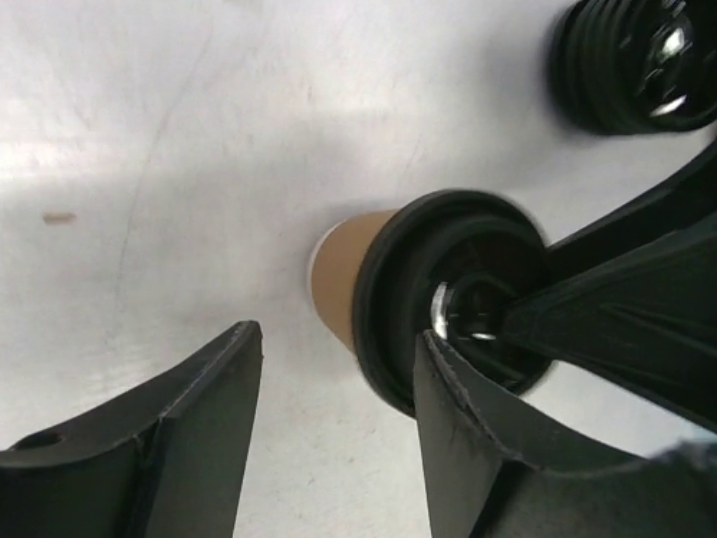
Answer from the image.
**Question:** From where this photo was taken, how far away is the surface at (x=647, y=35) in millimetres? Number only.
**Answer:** 308

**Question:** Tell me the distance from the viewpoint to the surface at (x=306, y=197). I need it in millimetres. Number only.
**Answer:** 286

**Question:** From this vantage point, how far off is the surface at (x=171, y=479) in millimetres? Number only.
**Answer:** 81

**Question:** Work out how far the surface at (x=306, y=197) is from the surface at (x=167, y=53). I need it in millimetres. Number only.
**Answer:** 91

